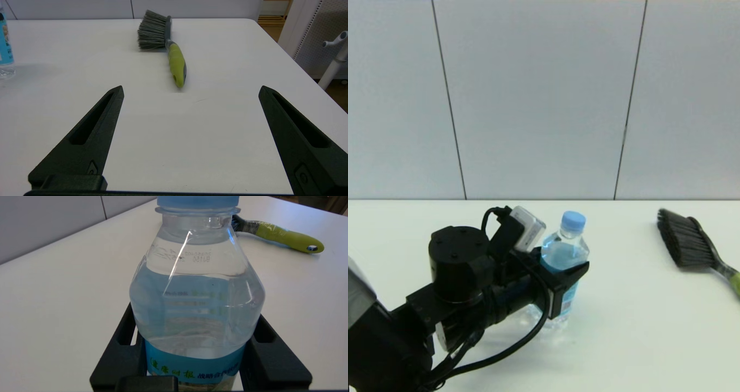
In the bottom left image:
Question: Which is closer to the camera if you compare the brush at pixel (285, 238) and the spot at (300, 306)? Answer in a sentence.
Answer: Between the brush at pixel (285, 238) and the spot at (300, 306), the one that comes first in depth is the spot at (300, 306).

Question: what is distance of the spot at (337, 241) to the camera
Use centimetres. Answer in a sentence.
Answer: The camera sees the spot at (337, 241) at a depth of 36 cm.

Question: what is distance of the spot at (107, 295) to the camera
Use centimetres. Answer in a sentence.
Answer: The spot at (107, 295) lies at roughly 25 cm from the camera.

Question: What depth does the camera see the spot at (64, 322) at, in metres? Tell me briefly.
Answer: The spot at (64, 322) sits 0.22 m from the camera.

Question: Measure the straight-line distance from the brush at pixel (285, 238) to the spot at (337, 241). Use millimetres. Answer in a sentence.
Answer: Taking depth into account, the brush at pixel (285, 238) and the spot at (337, 241) are 131 mm apart.

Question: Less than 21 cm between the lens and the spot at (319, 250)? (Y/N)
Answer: N

